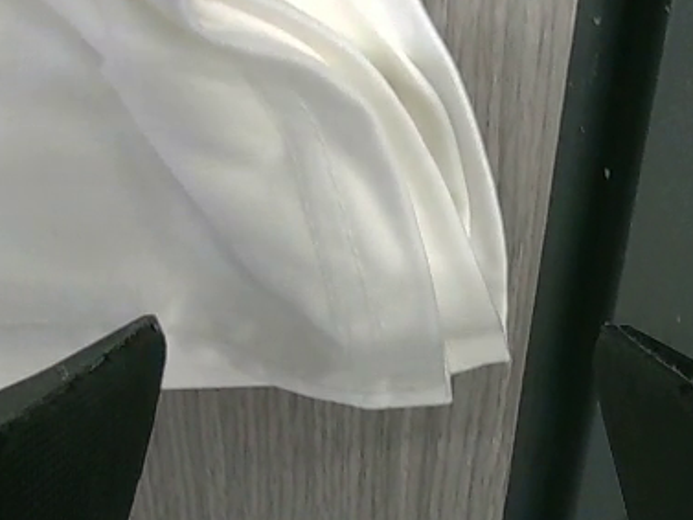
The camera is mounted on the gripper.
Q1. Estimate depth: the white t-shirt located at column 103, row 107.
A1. The distance from the camera to the white t-shirt comes out to 143 mm.

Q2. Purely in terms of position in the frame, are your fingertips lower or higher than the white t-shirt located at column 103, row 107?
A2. The fingertips are lower in the frame.

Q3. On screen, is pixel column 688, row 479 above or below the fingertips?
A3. In the picture, pixel column 688, row 479 is below the fingertips.

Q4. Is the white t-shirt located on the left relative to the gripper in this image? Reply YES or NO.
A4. YES

